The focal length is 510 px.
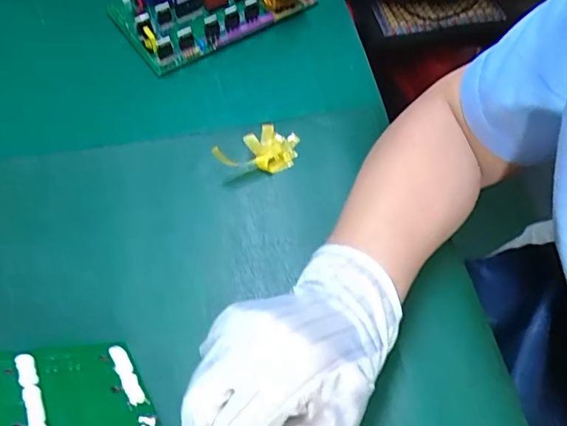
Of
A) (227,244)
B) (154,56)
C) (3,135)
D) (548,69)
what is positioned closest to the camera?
(548,69)

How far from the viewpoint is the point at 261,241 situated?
39.1 centimetres

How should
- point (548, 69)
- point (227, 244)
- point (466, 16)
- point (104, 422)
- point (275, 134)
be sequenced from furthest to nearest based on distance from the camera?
point (466, 16), point (275, 134), point (227, 244), point (548, 69), point (104, 422)

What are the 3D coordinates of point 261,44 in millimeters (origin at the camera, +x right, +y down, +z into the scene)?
(-23, -176, 531)

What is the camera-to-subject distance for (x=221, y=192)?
42.6cm

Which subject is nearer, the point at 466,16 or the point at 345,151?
the point at 345,151

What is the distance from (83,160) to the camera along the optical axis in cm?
43.4

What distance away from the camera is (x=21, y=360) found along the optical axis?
0.280 m

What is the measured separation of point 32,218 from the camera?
411 millimetres

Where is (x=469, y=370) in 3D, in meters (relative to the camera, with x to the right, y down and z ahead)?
(0.121, 0.103, 0.334)

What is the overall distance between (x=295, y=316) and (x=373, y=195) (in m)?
0.136

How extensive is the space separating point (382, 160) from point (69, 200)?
252 mm

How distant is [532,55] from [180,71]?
0.315 meters

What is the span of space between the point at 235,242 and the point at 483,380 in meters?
0.197

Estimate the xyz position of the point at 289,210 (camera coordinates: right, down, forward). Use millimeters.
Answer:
(4, -2, 408)

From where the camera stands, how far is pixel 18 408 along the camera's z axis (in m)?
0.254

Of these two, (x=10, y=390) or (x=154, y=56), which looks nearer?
(x=10, y=390)

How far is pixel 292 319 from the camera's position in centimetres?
23.8

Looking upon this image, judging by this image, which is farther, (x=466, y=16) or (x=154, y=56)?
(x=466, y=16)

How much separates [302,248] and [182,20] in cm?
30.0

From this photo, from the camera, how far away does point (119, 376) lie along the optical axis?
293 mm

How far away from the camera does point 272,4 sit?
536 mm

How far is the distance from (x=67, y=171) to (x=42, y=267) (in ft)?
0.277
